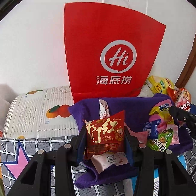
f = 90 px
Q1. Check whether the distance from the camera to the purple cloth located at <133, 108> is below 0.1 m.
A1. no

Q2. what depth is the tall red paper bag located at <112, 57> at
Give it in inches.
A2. 7 in

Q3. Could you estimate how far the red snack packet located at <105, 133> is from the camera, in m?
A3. 0.09 m

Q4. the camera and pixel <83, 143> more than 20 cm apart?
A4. no

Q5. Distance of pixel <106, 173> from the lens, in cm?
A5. 14 cm

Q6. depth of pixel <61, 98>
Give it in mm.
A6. 302 mm

